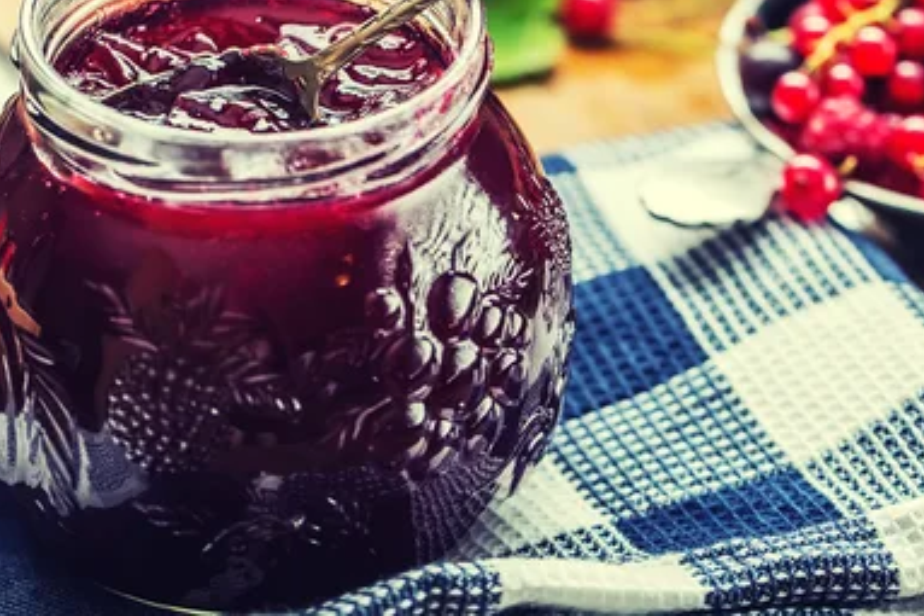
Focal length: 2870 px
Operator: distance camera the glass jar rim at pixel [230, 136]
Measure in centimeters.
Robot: 40.9 centimetres
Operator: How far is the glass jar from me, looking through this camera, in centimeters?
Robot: 41.3 centimetres
